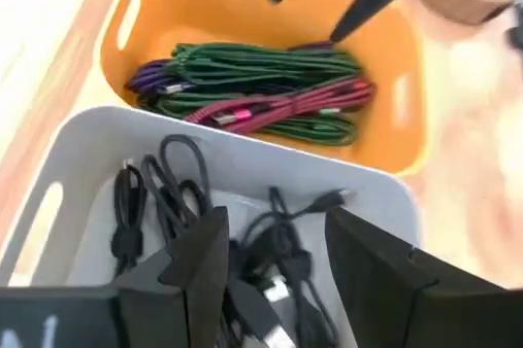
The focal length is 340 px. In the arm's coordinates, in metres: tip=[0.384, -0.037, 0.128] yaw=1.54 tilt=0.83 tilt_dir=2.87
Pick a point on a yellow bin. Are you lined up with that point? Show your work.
Yellow bin: pixel (197, 9)
Spot straight below the gripper: (216, 278)
Offset right in the picture ≈ -0.031 m
Offset up in the picture ≈ 0.204 m
Picture right, in the arm's axes = (cos(yaw), sin(yaw)) = (cos(1.54), sin(1.54)) = (0.031, 1.000)
Picture up, in the arm's axes = (-sin(yaw), cos(yaw)) = (-1.000, 0.031)
Move = offset right * picture right + offset up * picture up = -0.031 * (0.031, 1.000) + 0.204 * (-1.000, 0.031) = (-0.205, -0.025) m
Goal = tip + move = (0.384, -0.037) + (-0.205, -0.025) = (0.179, -0.062) m
Distance to move = sqrt((-0.205)^2 + (-0.025)^2) = 0.207 m
Lined up (within 0.02 m)? 0.207 >= 0.02, so no
